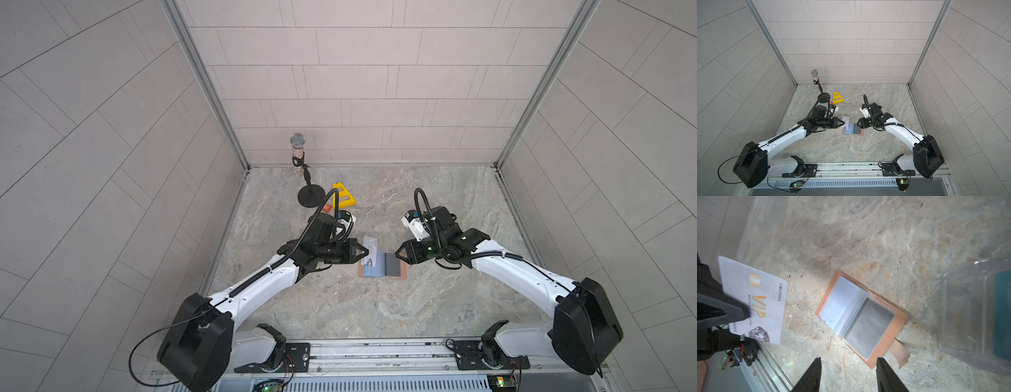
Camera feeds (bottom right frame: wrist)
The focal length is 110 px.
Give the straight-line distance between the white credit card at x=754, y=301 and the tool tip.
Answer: 12.1 centimetres
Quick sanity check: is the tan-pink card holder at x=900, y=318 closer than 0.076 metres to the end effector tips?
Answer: nope
